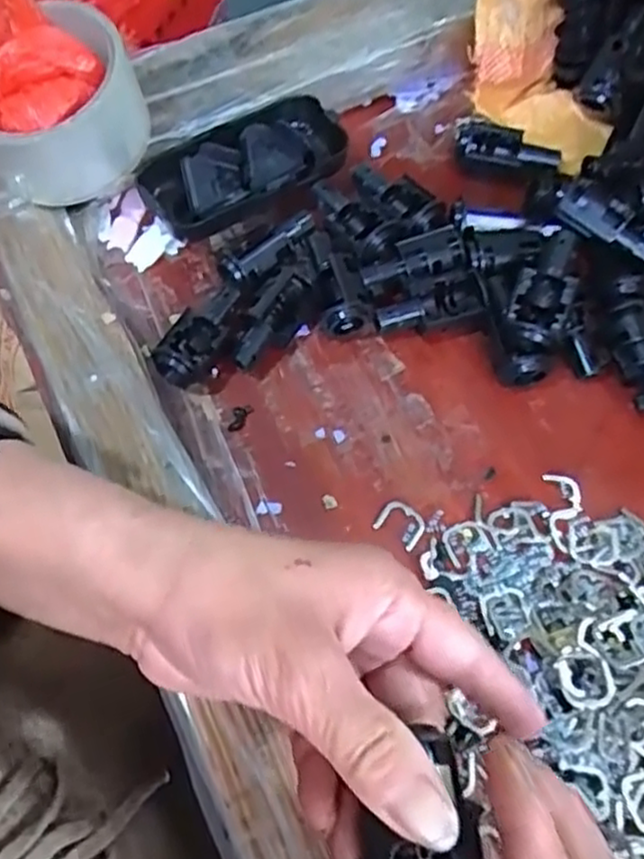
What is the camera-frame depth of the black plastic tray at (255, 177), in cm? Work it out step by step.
Opposite edges: (153, 210), (334, 119)
Real size across the view: about 10.8 cm
Size in the image = sqrt((334 - 153)^2 + (210 - 119)^2) = 203 px
Focal length: about 720 px
Depth = focal length * real size / size in the image = 720 * 10.8 / 203 = 38.3 cm
